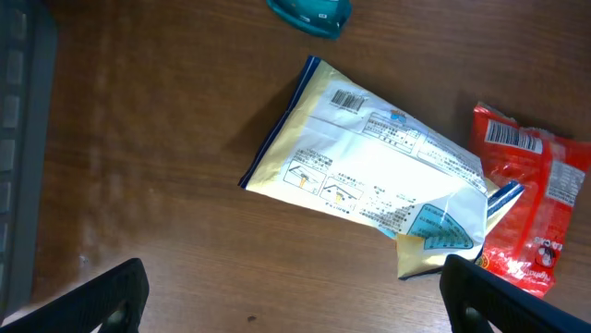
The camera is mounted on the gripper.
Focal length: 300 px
<question>from the fingertips, is the cream printed packet under 60 mm away</question>
<answer>no</answer>
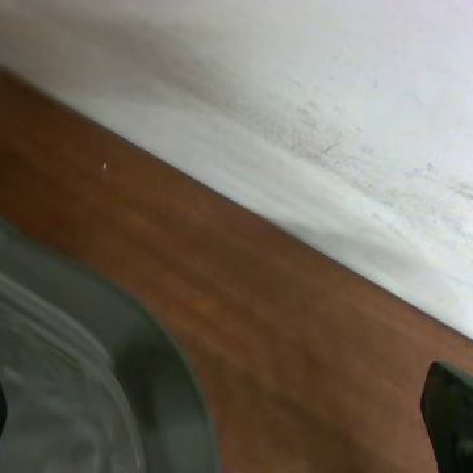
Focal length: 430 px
<question>from the fingertips, is the basket @ (71, 322) under 33 mm away</question>
<answer>no</answer>
